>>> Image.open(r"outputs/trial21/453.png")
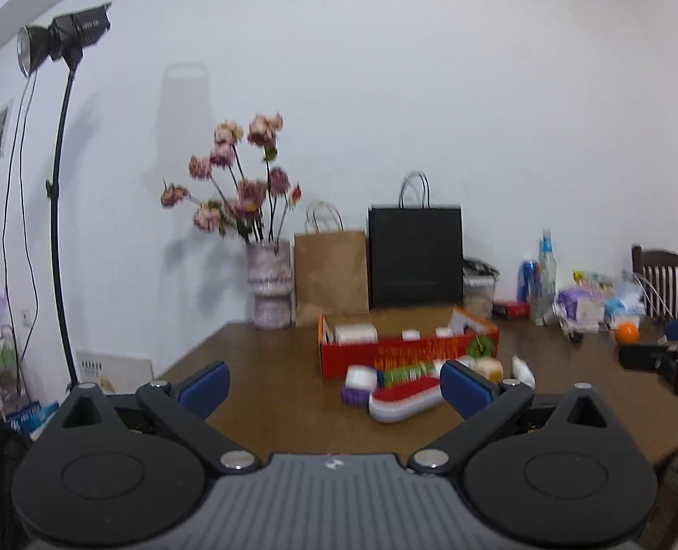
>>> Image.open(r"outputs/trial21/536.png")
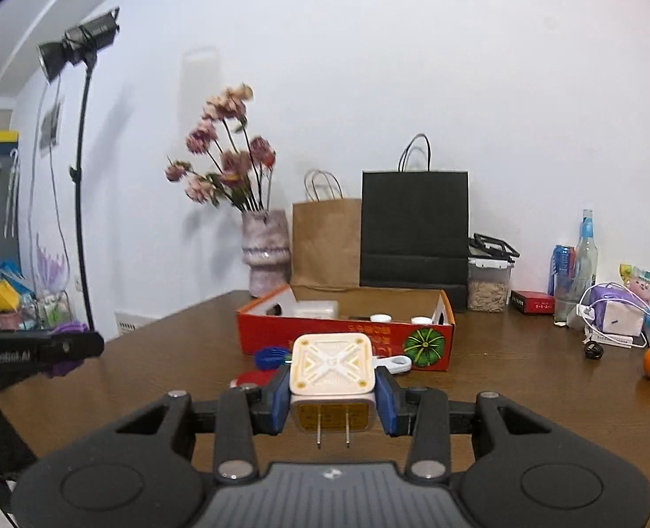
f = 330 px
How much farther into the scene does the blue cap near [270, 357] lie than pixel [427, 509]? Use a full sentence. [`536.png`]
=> Relative to the camera, the blue cap near [270, 357] is deeper than pixel [427, 509] by 0.415 m.
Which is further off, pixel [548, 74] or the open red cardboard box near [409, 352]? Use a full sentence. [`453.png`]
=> From the camera's viewpoint, the farther of pixel [548, 74] and the open red cardboard box near [409, 352] is pixel [548, 74].
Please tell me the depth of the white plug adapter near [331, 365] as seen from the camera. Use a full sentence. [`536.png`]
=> The white plug adapter near [331, 365] lies at roughly 0.133 m from the camera.
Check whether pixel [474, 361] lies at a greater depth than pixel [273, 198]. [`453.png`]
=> No
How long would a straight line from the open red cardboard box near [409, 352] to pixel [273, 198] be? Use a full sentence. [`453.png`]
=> The 3D distance between the open red cardboard box near [409, 352] and pixel [273, 198] comes to 0.534 m.
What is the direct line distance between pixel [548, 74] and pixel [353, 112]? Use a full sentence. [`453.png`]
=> Pixel [548, 74] and pixel [353, 112] are 0.802 m apart.
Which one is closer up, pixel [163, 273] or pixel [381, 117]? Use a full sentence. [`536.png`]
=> Of the two, pixel [163, 273] and pixel [381, 117], the one nearest the camera is pixel [381, 117].
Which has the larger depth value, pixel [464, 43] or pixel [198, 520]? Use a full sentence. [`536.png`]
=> Seen from the camera, of pixel [464, 43] and pixel [198, 520] the further one is pixel [464, 43].
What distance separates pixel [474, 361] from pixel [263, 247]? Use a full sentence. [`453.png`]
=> The estimated distance from pixel [263, 247] to pixel [474, 361] is 0.599 m.
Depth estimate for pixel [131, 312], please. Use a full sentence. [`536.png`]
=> Pixel [131, 312] lies at roughly 1.308 m from the camera.
